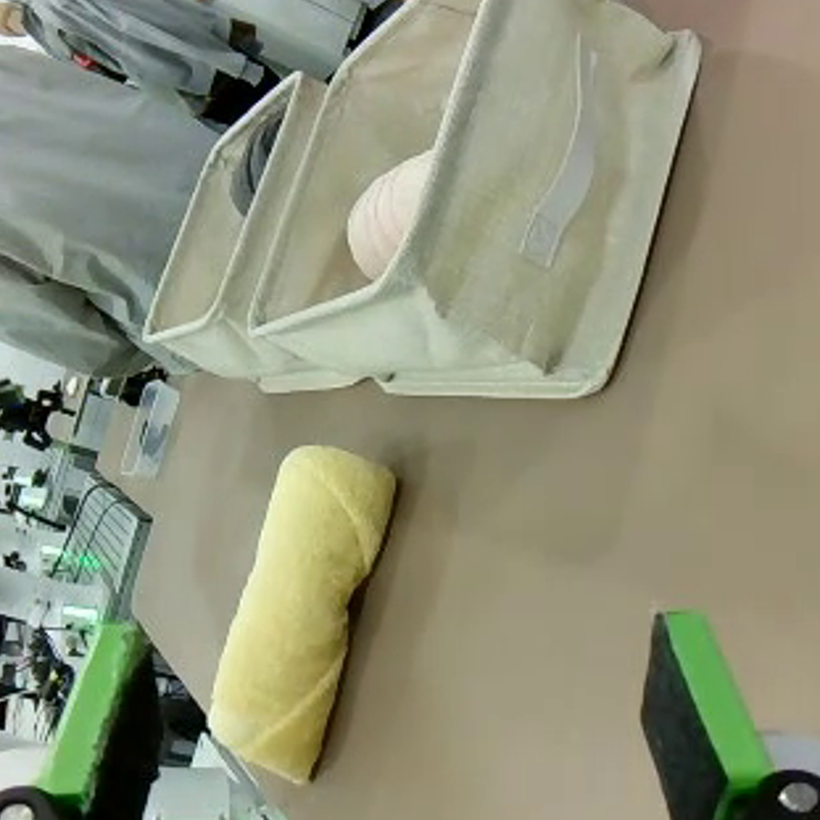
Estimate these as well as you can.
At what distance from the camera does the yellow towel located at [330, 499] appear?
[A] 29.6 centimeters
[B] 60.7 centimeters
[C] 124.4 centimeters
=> [B] 60.7 centimeters
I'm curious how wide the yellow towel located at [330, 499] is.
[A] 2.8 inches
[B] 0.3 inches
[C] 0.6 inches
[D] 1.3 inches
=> [A] 2.8 inches
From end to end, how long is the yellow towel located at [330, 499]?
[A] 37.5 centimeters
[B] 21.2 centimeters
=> [B] 21.2 centimeters
